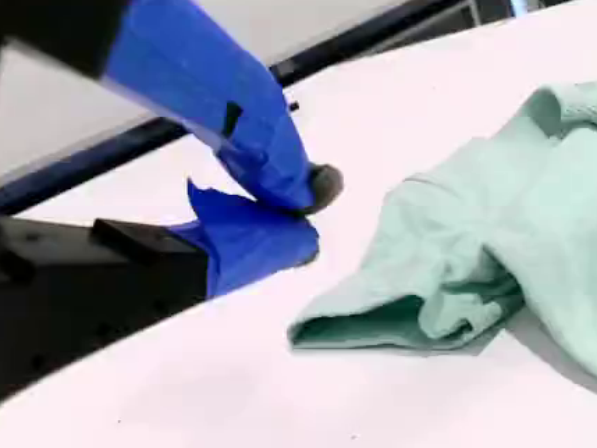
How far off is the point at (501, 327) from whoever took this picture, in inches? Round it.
6 in

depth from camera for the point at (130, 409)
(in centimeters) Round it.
22 cm

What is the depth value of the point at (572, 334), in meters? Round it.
0.14 m

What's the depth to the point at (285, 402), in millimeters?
177 mm

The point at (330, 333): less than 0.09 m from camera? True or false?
false

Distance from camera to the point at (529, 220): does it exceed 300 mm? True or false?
false

